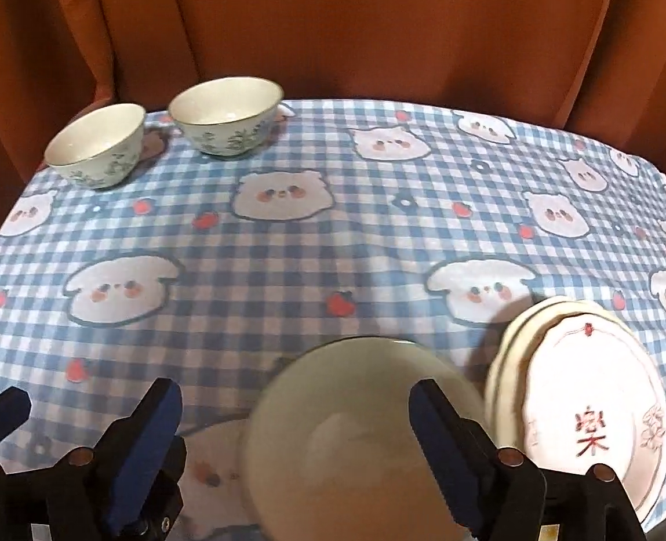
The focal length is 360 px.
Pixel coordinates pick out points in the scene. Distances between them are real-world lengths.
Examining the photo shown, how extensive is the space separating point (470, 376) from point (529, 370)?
5.8 cm

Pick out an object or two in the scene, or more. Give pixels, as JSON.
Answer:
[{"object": "plain bowl", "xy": [355, 450]}, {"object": "stacked plates", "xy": [593, 403]}]

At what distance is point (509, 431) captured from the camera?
183 millimetres

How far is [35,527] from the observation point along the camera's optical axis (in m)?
0.14

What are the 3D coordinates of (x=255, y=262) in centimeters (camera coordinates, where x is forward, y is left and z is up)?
(30.0, 6.6, 0.7)

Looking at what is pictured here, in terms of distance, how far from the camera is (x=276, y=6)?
0.35 m

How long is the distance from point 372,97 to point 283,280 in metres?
0.35

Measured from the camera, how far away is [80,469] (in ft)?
0.19

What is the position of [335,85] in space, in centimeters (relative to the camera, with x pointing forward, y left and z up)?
(46.8, -0.9, 26.7)

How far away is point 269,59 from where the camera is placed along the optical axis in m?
0.42

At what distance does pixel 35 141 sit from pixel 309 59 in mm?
451

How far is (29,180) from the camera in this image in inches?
16.58

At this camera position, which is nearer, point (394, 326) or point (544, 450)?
point (544, 450)

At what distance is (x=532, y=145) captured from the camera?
0.48m

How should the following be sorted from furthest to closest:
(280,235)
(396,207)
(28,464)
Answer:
1. (396,207)
2. (280,235)
3. (28,464)

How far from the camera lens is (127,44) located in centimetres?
33.7

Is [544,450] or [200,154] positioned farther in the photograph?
[200,154]

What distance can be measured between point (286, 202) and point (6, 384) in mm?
323
